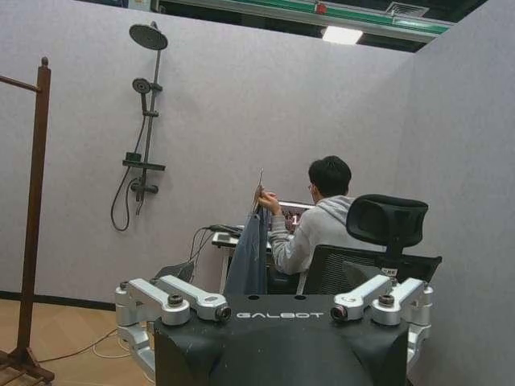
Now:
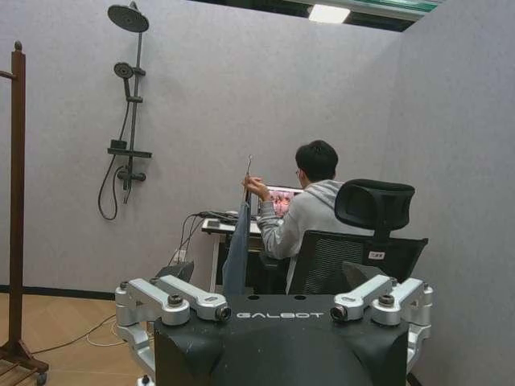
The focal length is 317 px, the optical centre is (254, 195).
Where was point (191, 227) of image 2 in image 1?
[202, 240]
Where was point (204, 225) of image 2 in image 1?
[214, 238]
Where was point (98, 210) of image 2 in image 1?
[110, 221]
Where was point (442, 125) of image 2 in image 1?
[456, 143]
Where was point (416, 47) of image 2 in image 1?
[429, 67]
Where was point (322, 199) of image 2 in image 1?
[333, 214]
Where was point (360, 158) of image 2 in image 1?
[371, 176]
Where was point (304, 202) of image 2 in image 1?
[315, 216]
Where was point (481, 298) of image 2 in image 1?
[499, 322]
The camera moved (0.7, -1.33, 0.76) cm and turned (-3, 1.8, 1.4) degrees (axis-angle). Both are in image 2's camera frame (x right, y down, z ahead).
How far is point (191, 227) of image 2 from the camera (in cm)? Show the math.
Match in image 1: (202, 240)
Lens distortion: small
With the camera's turn undone = (202, 240) rotated by (3, -1.8, -1.4) degrees = (193, 225)
Parallax in x = 193 - 191 = 2 px, too small to triangulate
Depth by eye ≈ 230.6 cm
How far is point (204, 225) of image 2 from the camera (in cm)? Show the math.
Match in image 1: (214, 238)
Lens distortion: small
With the camera's turn undone = (214, 238) rotated by (3, -1.8, -1.4) degrees = (205, 222)
Parallax in y = 222 - 225 = -3 px, too small to triangulate
Depth by eye ≈ 185.2 cm
